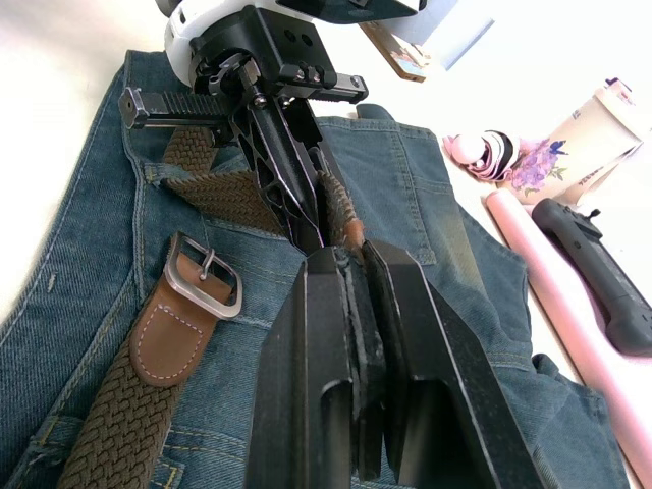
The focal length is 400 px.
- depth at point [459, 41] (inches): 27.7
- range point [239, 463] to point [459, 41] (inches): 29.4
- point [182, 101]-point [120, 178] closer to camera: point [182, 101]
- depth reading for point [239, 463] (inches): 6.8
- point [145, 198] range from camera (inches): 8.2
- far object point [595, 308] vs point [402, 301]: point [595, 308]
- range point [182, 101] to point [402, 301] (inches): 5.3
